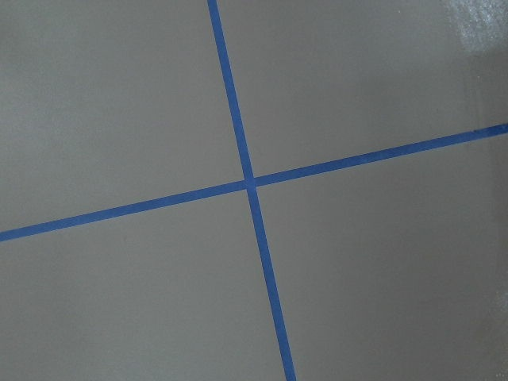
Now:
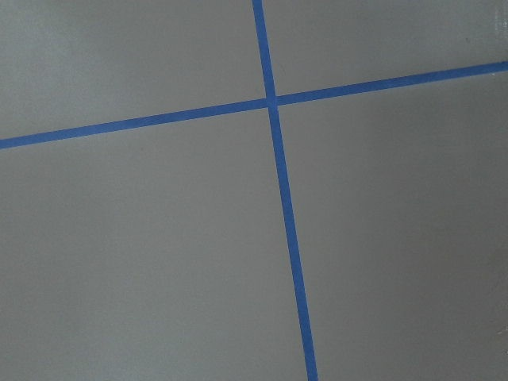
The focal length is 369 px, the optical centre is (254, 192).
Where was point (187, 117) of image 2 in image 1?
[168, 203]
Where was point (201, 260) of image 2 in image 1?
[189, 347]
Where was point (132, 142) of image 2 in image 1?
[114, 231]
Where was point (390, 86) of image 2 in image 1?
[365, 162]
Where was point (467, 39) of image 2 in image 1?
[437, 110]
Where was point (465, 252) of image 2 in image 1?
[453, 324]
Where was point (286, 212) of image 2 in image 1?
[271, 293]
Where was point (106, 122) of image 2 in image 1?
[88, 212]
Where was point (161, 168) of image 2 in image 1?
[144, 256]
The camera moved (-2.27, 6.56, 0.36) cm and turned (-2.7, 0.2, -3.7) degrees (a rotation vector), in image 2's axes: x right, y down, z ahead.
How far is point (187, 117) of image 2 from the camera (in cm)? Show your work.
Same point in image 1: (168, 203)
Lens distortion: small
Corrected for the turn = (168, 203) rotated by (2.7, -0.2, 3.7) degrees = (167, 180)
Disparity in y = 180 - 117 = 63 px
Pixels from centre = 180 - 192 = -12 px
Depth = (focal length · move down - pixels from centre · move ahead) / disparity = (369 · 6.56 - (-12) · 0.36) / 63 = (2420.64 - (-4.32)) / 63 = 2424.96 / 63 = 38.5 cm
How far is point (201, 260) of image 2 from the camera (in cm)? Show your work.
Same point in image 1: (189, 347)
Lens distortion: small
Corrected for the turn = (189, 347) rotated by (2.7, -0.2, 3.7) degrees = (180, 323)
Disparity in y = 323 - 260 = 63 px
Pixels from centre = 323 - 192 = 131 px
Depth = (focal length · move down - pixels from centre · move ahead) / disparity = (369 · 6.56 - 131 · 0.36) / 63 = (2420.64 - 47.16) / 63 = 2373.48 / 63 = 37.7 cm
